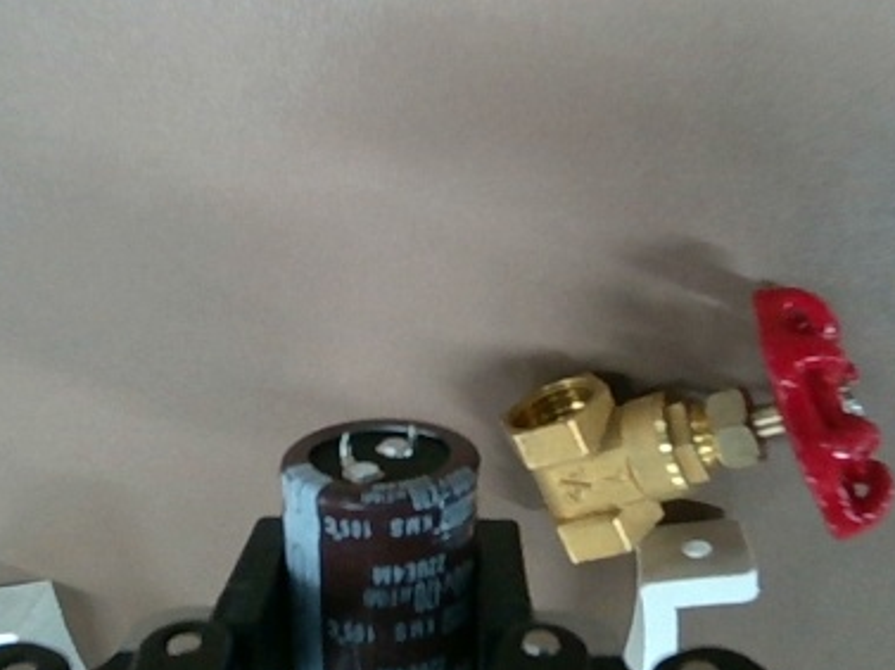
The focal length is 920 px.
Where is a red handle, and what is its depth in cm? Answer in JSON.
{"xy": [822, 412], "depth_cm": 17.2}
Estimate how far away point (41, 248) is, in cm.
21.9
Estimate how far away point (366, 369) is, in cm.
21.9
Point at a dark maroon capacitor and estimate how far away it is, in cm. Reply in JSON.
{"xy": [381, 592], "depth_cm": 12.9}
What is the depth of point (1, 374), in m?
0.227
